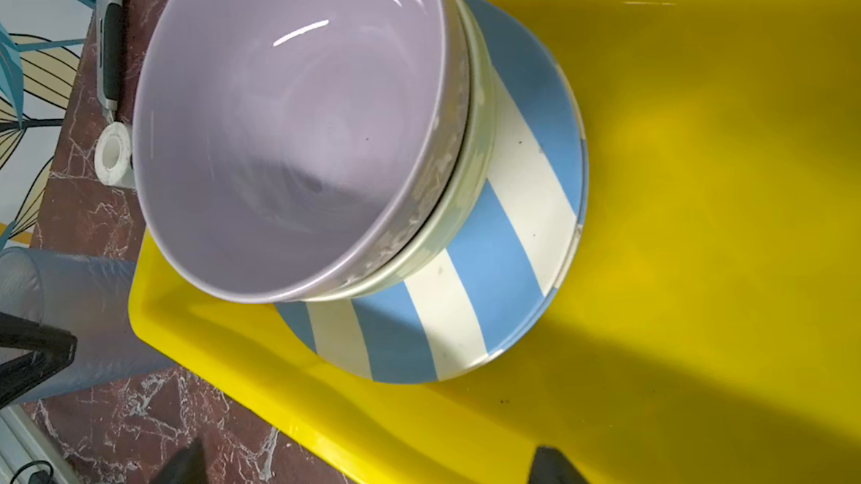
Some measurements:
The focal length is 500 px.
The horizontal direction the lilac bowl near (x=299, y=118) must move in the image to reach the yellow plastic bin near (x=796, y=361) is right.
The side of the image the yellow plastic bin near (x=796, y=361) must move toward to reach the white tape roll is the left.
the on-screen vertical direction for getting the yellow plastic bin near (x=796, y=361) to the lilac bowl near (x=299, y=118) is up
